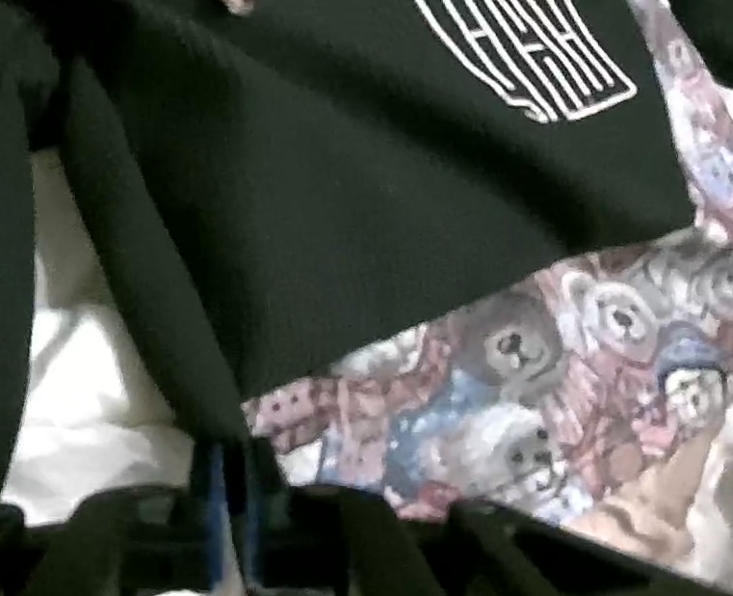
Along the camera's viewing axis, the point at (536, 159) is 9 in out.
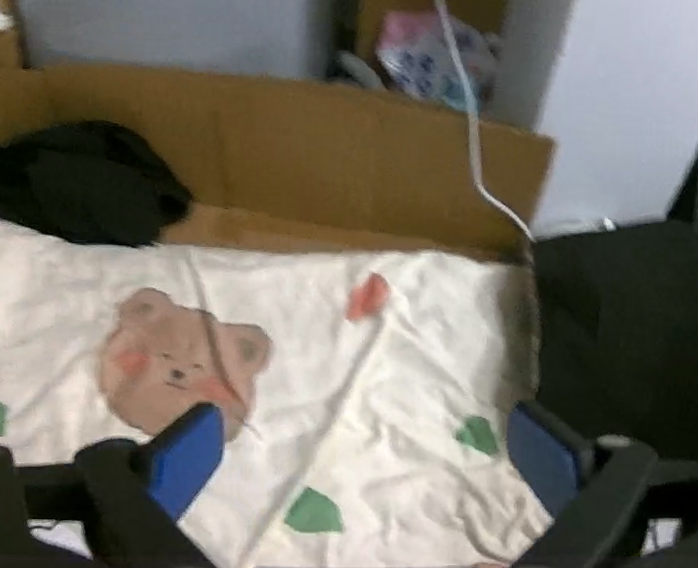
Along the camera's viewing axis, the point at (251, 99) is 28 in out.
